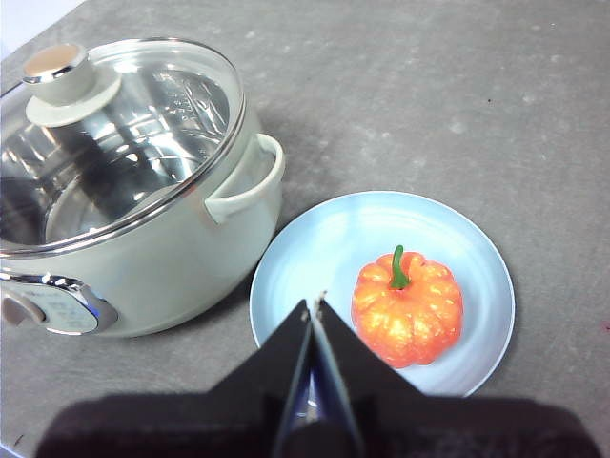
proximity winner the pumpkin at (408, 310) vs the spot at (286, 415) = spot at (286, 415)
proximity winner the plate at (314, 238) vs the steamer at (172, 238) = steamer
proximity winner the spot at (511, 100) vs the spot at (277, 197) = spot at (277, 197)
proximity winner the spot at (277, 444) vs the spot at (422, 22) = spot at (277, 444)
